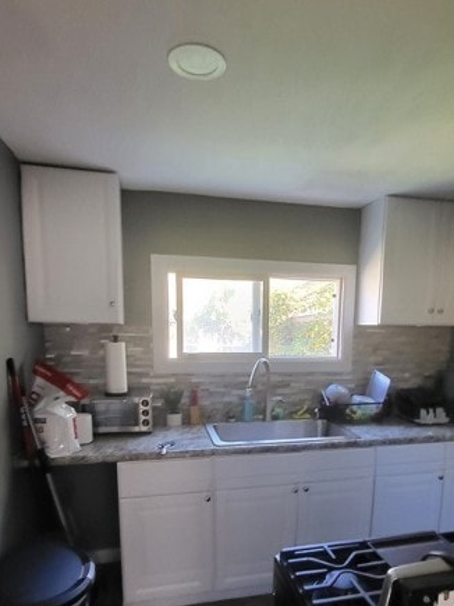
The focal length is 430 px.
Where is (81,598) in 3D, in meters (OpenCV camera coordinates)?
(-0.50, 1.00, 1.31)

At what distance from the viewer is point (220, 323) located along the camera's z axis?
109 inches

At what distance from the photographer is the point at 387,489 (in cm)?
221

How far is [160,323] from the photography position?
8.72 ft

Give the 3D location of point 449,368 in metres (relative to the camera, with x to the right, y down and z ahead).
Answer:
(1.55, 0.47, 2.85)

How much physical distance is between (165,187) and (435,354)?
209 centimetres

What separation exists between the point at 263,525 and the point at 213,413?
80 centimetres

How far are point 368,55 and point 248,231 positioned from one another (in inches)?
58.3

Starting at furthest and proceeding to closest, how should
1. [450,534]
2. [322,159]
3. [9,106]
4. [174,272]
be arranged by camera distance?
1. [174,272]
2. [322,159]
3. [9,106]
4. [450,534]

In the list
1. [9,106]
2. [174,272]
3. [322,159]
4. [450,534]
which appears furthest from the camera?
[174,272]

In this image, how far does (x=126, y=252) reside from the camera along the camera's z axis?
8.74 feet

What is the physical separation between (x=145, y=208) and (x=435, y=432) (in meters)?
2.12

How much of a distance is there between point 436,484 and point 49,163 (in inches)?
105

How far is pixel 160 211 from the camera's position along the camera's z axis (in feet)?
8.92

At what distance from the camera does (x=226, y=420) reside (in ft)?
8.68

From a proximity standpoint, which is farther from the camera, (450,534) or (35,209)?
(35,209)

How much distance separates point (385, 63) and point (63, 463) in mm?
1956

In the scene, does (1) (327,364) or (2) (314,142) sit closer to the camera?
(2) (314,142)

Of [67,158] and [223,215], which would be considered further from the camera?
[223,215]

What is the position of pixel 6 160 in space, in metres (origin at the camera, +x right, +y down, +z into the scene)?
(-0.95, -0.58, 2.13)

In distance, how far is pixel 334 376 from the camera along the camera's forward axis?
111 inches

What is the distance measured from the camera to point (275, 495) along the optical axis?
2099 millimetres

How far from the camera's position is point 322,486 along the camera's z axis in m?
2.14
